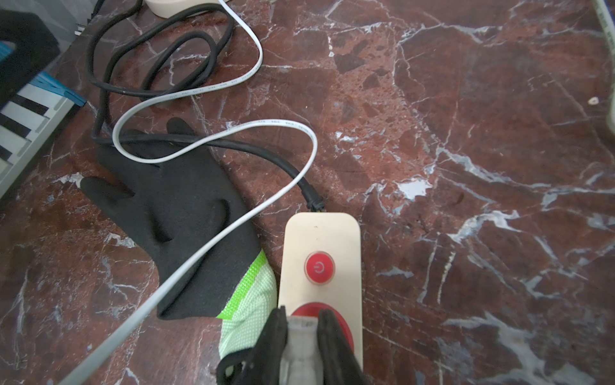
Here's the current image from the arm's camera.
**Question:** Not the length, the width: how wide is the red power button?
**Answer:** roughly 17 millimetres

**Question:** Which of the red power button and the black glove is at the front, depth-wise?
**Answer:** the red power button

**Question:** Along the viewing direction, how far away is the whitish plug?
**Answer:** roughly 76 millimetres

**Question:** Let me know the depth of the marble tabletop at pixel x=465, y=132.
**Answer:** roughly 159 millimetres

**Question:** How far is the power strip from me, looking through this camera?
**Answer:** roughly 129 millimetres

